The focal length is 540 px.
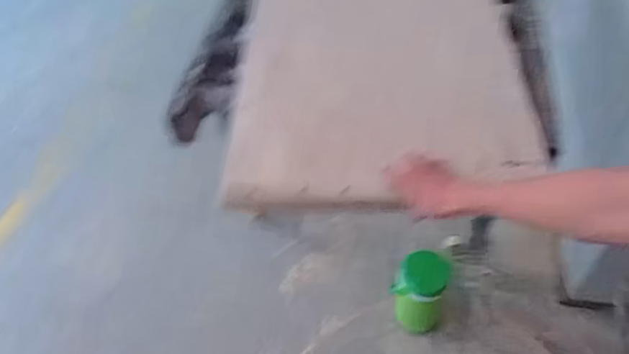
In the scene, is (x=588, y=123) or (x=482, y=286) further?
(x=482, y=286)

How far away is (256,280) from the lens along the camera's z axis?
64.05 inches

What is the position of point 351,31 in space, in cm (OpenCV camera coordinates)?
(9.8, -38.5, 142.5)

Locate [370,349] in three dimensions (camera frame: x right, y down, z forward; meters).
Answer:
(0.155, 0.473, 1.481)

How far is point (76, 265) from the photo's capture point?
1555 mm

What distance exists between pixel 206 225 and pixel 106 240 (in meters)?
0.289

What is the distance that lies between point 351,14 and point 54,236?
41.15 inches

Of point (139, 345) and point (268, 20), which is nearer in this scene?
point (268, 20)

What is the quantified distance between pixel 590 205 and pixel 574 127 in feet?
2.562

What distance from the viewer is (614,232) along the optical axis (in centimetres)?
50.9

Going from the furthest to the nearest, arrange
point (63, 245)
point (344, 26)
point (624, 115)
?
point (63, 245) → point (344, 26) → point (624, 115)

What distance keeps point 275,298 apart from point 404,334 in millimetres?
394

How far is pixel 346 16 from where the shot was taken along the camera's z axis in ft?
4.566

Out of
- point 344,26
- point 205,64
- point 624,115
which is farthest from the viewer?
point 344,26

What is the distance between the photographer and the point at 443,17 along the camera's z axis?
1.484m

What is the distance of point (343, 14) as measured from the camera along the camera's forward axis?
1.389 metres

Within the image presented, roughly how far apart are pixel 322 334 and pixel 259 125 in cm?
70.1

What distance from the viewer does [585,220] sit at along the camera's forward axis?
0.536 metres

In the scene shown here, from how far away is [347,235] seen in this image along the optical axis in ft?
5.478

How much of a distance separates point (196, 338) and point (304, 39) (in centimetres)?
88.4

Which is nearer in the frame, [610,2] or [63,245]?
[610,2]

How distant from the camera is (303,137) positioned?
3.729 ft

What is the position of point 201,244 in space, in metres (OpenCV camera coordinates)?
(-0.337, 0.201, 1.614)
